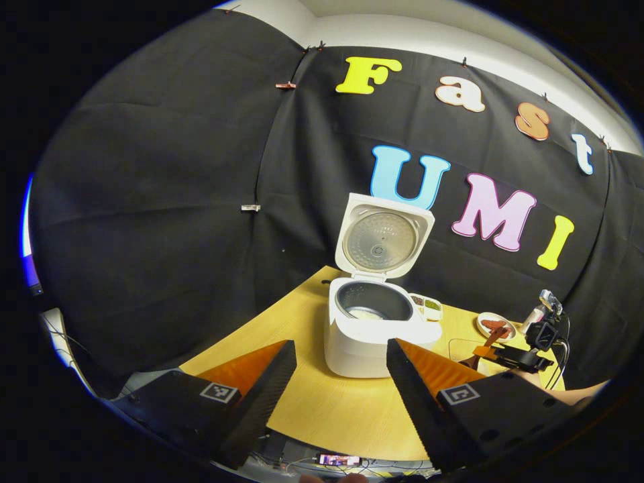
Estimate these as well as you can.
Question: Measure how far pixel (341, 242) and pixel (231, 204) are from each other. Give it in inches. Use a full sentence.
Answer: The distance from pixel (341, 242) to pixel (231, 204) is 21.6 in.

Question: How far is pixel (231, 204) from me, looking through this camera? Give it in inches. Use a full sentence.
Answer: From the lens, pixel (231, 204) is about 33.1 in away.

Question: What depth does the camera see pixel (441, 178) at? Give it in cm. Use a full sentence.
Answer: The depth of pixel (441, 178) is 74.9 cm.

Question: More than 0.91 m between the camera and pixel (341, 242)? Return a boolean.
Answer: false

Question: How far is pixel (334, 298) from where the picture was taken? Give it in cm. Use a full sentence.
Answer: From where the picture was taken, pixel (334, 298) is about 49.6 cm away.

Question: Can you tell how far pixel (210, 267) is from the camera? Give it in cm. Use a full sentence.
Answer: From where the picture was taken, pixel (210, 267) is about 81.6 cm away.

